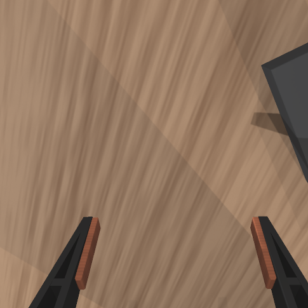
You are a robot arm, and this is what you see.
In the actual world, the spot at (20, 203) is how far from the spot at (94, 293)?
Approximately 10.5cm.
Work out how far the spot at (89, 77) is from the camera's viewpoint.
Approximately 19.8cm.
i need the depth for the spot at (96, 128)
Approximately 21.0cm.
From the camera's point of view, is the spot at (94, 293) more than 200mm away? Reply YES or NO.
YES.
